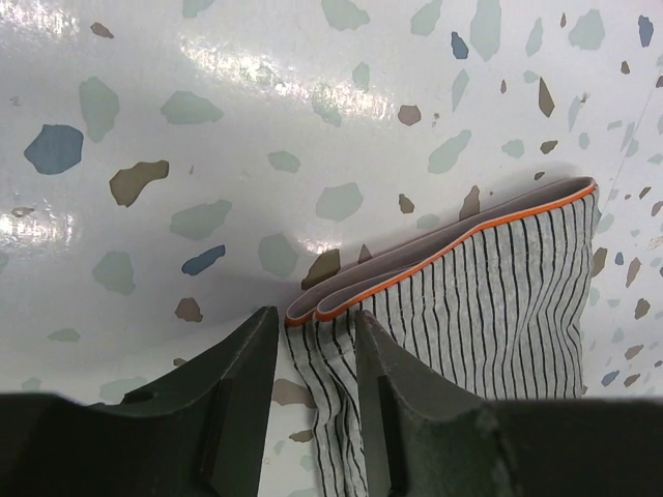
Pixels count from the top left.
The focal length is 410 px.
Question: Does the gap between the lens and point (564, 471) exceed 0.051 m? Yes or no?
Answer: no

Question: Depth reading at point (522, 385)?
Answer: 0.234 m

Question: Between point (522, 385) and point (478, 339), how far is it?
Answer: 0.058 m

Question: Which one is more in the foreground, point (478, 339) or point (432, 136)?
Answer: point (432, 136)

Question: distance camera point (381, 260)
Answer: 0.168 m

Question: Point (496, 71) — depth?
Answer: 0.163 m

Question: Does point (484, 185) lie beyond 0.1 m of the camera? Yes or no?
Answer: yes

